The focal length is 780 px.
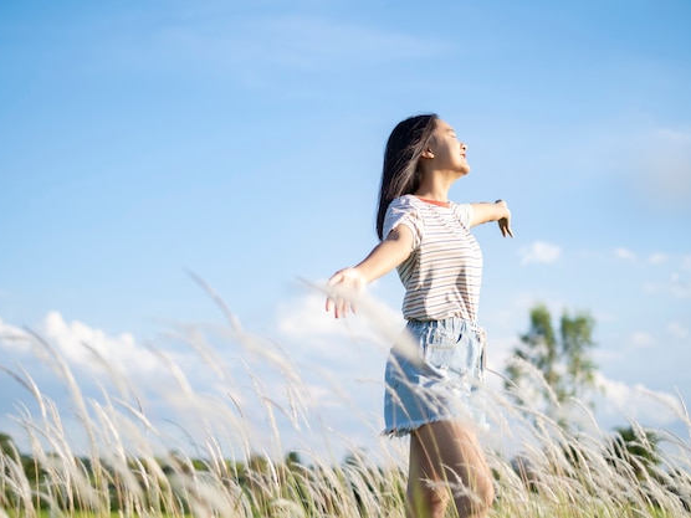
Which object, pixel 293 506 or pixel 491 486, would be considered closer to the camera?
pixel 293 506

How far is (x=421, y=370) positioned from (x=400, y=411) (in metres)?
0.17

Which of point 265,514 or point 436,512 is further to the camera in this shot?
point 265,514

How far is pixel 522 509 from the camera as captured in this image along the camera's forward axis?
3.14 m

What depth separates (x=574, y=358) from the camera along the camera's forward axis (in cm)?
2534

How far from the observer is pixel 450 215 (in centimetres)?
315

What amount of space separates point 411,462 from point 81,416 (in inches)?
44.0

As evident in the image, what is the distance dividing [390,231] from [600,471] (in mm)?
1312

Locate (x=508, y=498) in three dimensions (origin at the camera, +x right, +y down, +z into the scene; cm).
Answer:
(64, 95, 309)

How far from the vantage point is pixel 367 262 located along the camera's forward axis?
250 cm

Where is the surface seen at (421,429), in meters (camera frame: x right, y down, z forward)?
(0.26, 0.58, 2.64)

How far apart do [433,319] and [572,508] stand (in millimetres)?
1062

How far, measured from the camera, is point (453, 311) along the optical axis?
2.84 meters

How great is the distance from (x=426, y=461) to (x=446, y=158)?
126 cm

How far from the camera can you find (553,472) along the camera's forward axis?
3.54 metres

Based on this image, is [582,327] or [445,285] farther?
[582,327]

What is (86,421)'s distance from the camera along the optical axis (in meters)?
2.34

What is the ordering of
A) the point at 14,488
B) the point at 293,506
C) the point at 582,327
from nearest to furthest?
the point at 293,506
the point at 14,488
the point at 582,327

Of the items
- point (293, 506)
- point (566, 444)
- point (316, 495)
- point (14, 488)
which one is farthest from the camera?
point (316, 495)

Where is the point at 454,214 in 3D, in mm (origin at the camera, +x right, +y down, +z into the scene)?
(446, -184, 3209)

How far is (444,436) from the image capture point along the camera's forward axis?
2.57 metres

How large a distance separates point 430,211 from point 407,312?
42 cm

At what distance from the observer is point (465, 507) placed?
2.57m
